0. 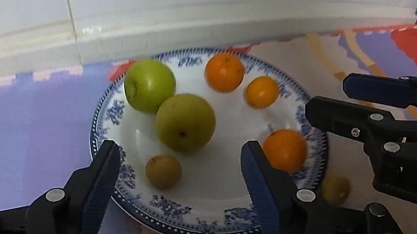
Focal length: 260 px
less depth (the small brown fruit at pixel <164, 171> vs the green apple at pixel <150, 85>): small brown fruit
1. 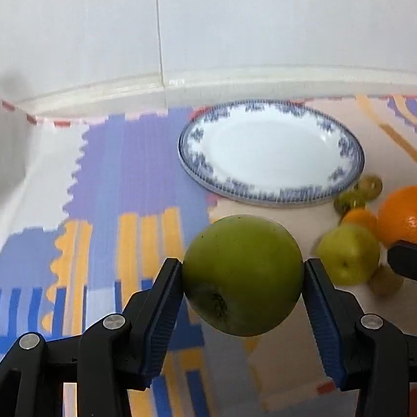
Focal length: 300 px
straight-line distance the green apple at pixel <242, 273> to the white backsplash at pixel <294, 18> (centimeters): 40.1
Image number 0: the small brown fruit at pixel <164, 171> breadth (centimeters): 2.8
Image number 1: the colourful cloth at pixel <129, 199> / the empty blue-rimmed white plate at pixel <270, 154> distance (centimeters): 16.6
